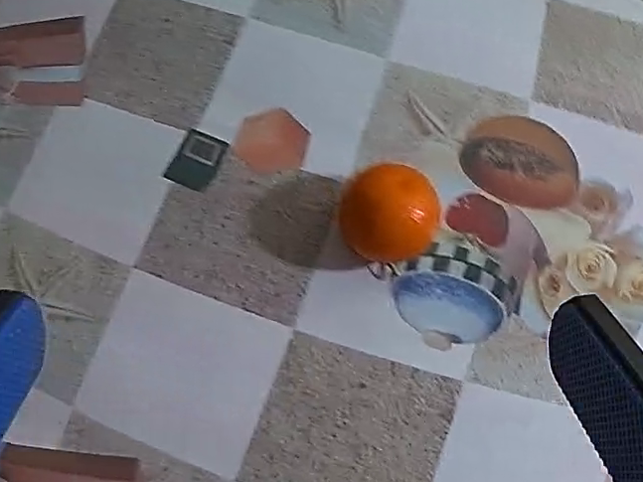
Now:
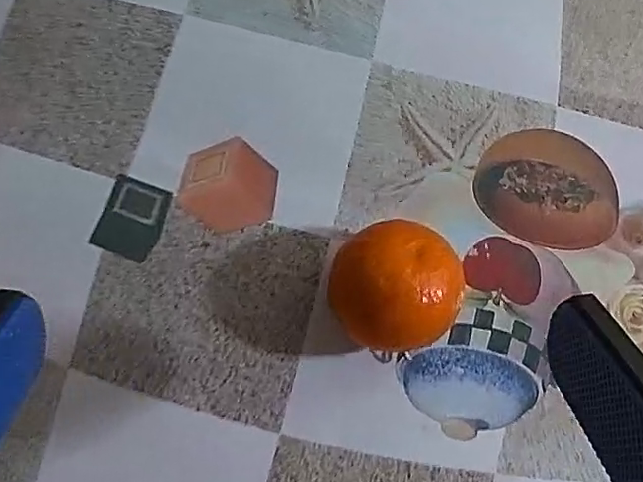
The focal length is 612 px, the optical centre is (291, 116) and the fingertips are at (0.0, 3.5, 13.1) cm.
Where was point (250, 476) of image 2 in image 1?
[266, 362]
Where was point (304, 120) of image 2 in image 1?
[332, 98]
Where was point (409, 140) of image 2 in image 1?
[411, 117]
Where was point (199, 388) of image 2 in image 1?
[234, 288]
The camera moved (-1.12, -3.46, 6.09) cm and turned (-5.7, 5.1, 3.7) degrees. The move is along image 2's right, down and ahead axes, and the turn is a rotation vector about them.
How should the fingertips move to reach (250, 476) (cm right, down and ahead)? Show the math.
In image 1: (266, 362)
Lens distortion: too large to triangulate
Estimated depth ≈ 15.2 cm
Right of the camera ≈ -1.2 cm
Down from the camera ≈ 10.2 cm
From the fingertips = (right, down, depth) - fingertips = (-1.2, 10.2, 15.2) - (0.0, 3.5, 13.1) = (-1.2, 6.7, 2.1) cm
Between the fingers? no
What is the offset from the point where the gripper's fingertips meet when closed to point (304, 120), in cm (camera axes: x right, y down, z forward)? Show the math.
In image 1: (332, 98)
Lens distortion: small
Without the rotation = (332, 98) rotated by (5.7, -5.1, -3.7) degrees = (274, 36)
Parallax in y = 36 - 120 = -84 px
Pixels from centre = 36 - 116 = -80 px
Depth = (focal length * move down - pixels from centre * move ahead) / parallax = (612 * (-3.46) - (-80) * 6.09) / (-84) = (-2117.52 - (-487.2)) / (-84) = -1630.32 / (-84) = 19.4 cm
Right of the camera = (x - centre x) * depth / focal length = (304 - 291) * 19.4 / 612 = 0.4 cm
Down from the camera = (y - centre y) * depth / focal length = (120 - 116) * 19.4 / 612 = 0.1 cm
From the fingertips = (right, down, depth) - fingertips = (0.4, 0.1, 19.4) - (0.0, 3.5, 13.1) = (0.4, -3.4, 6.3) cm
Between the fingers? no
